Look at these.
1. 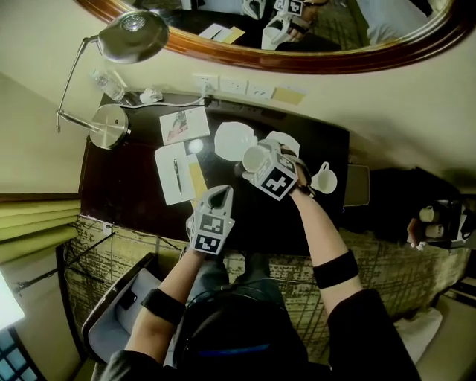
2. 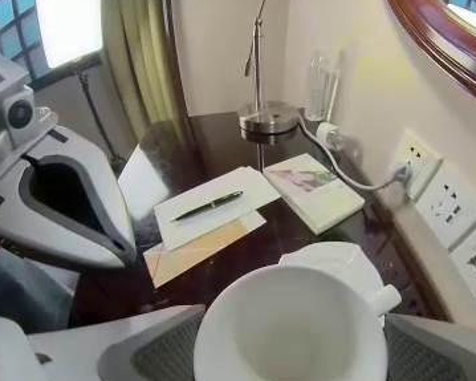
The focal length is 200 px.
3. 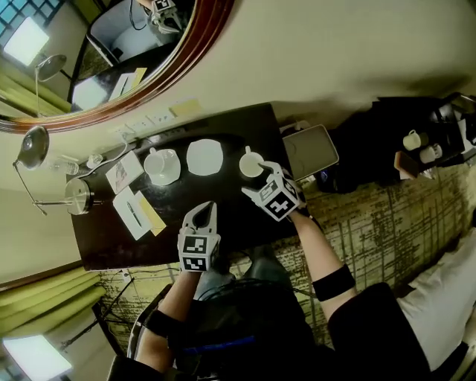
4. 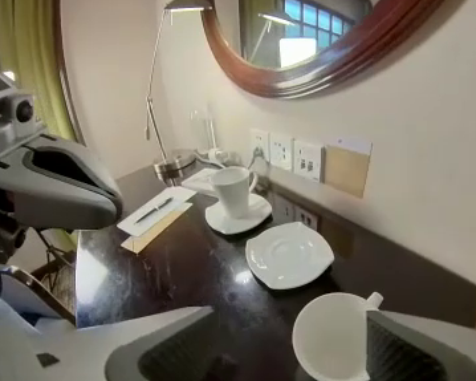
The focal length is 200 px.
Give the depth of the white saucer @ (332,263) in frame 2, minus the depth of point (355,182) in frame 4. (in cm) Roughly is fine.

-11 cm

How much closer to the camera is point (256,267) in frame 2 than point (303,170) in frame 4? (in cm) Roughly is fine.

21 cm

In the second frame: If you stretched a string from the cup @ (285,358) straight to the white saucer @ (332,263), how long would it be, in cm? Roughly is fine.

18 cm

